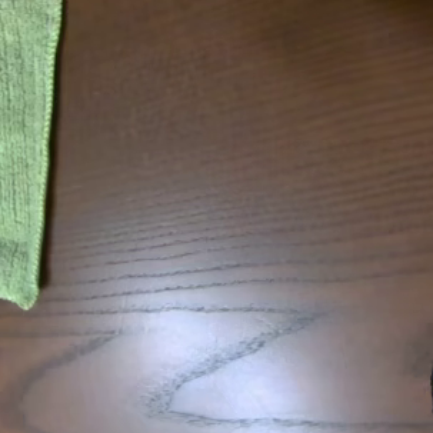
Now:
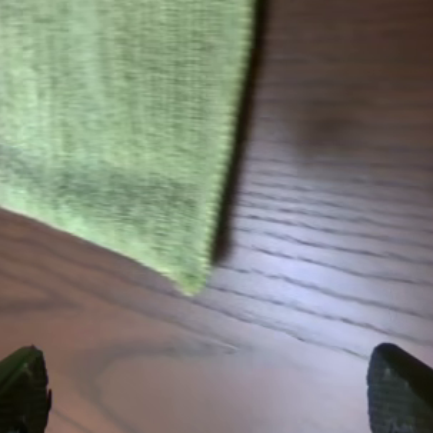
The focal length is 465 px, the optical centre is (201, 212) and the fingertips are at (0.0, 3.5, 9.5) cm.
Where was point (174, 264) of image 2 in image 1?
[17, 292]
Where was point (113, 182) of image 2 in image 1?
out of view
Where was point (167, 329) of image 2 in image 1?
[65, 340]
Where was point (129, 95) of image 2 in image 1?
out of view
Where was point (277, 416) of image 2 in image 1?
[148, 371]
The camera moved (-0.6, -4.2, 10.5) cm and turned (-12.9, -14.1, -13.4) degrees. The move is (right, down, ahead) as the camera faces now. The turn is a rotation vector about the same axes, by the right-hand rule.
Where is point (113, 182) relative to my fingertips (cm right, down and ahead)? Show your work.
Match in image 1: out of view, so can't triangulate
Estimated depth ≈ 16.5 cm
Right of the camera = (x - centre x) · depth / focal length = (113 - 201) · 16.5 / 465 = -3.1 cm
Down from the camera = (y - centre y) · depth / focal length = (182 - 212) · 16.5 / 465 = -1.1 cm
From the fingertips = (right, down, depth) - fingertips = (-3.1, -1.1, 16.5) - (0.0, 3.5, 9.5) = (-3.1, -4.6, 7.0) cm
Is that point where the fingertips would close? no
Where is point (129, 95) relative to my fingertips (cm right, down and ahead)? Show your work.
Match in image 1: out of view, so can't triangulate
Estimated depth ≈ 15.1 cm
Right of the camera = (x - centre x) · depth / focal length = (129 - 201) · 15.1 / 465 = -2.3 cm
Down from the camera = (y - centre y) · depth / focal length = (95 - 212) · 15.1 / 465 = -3.8 cm
From the fingertips = (right, down, depth) - fingertips = (-2.3, -3.8, 15.1) - (0.0, 3.5, 9.5) = (-2.3, -7.3, 5.6) cm
Is that point where the fingertips would close? no
